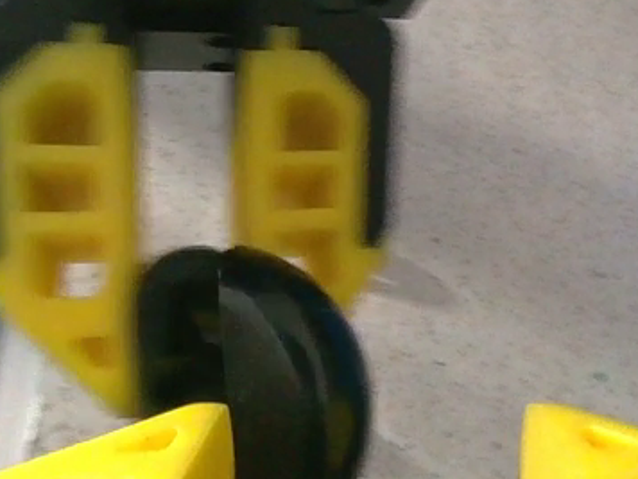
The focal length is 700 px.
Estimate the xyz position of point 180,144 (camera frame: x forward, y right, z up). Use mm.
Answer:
(393, -77, 53)

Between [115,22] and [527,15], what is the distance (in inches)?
18.87

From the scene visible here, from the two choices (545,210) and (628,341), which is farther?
(545,210)

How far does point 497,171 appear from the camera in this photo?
436 millimetres

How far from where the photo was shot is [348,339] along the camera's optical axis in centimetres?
10.1

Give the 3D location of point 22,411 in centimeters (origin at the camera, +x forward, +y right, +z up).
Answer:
(31.1, -12.5, -7.2)

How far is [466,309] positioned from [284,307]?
0.297 meters

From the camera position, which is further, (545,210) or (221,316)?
(545,210)

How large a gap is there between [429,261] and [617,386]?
0.402 ft

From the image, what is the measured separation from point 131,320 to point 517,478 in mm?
276

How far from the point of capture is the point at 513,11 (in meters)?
0.520

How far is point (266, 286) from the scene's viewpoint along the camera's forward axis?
3.95 inches

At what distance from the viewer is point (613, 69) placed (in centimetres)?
51.5

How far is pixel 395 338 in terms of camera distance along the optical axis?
364 mm

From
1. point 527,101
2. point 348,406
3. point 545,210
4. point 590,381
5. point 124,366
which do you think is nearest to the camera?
point 348,406

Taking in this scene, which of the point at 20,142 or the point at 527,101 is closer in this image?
the point at 20,142

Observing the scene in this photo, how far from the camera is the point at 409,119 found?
17.38 inches

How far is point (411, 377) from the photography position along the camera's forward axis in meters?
0.355

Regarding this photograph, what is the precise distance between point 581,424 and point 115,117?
7.9cm

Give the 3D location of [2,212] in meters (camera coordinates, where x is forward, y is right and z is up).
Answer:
(0.109, -0.048, 0.004)

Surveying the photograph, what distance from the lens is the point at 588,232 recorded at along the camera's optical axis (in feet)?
1.404

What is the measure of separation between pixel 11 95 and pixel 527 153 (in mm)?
391

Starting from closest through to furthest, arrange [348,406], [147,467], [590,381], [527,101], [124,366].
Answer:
[147,467] < [348,406] < [124,366] < [590,381] < [527,101]
